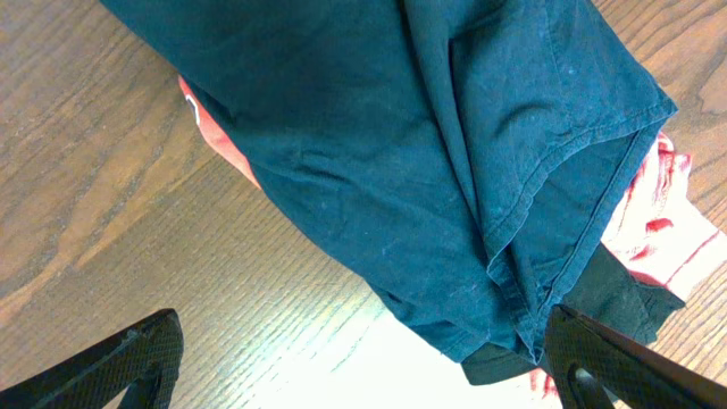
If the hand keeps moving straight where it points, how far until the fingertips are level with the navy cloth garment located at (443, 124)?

~5.6 inches.

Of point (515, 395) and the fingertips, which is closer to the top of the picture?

The fingertips.

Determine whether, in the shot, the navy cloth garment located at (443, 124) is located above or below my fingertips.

Above.

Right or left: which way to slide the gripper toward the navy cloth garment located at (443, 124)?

Right.

